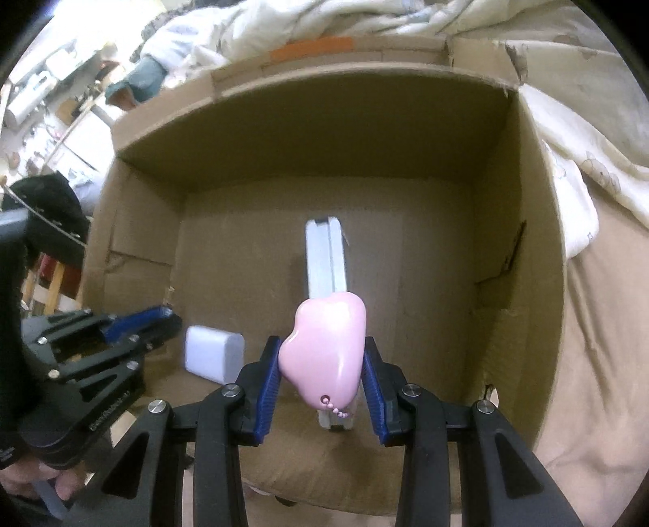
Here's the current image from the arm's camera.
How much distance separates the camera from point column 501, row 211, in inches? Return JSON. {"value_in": 4.2}
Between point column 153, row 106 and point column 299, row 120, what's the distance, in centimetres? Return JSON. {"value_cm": 17.8}
